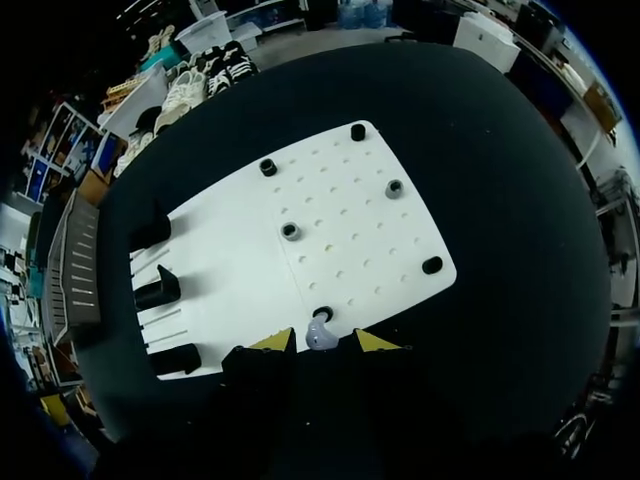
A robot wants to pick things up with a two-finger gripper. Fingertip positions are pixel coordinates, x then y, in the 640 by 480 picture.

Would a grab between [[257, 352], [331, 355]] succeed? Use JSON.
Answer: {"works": false, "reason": "slips"}

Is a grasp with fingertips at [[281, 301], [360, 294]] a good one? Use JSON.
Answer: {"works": false, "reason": "slips"}

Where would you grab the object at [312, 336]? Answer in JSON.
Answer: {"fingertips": [[295, 326], [354, 318]]}

